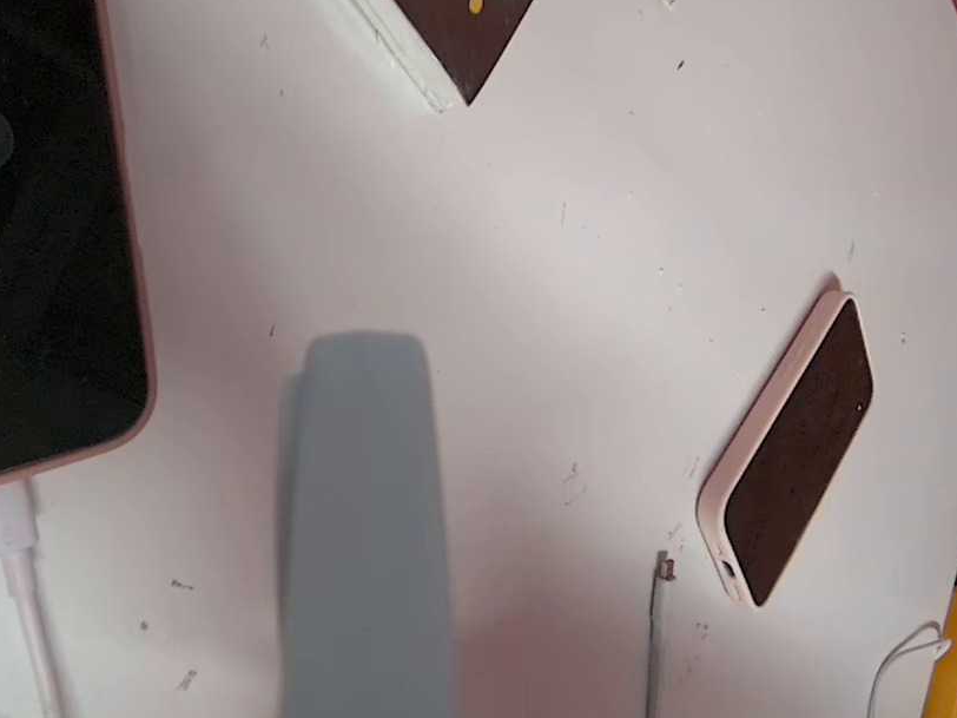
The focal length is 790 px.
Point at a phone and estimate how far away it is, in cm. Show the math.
Pixel: (760, 495)
Opposite edges: (720, 573), (857, 311)
Apparent span = √((857 − 720)² + (573 − 311)²) = 296 px
Real span ≈ 15.1 cm
Distance = focal length × real span ÷ apparent span = 790 × 15.1 ÷ 296 = 40.3 cm
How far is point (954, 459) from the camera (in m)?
0.558
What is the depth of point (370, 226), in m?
0.231
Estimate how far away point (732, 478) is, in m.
0.353
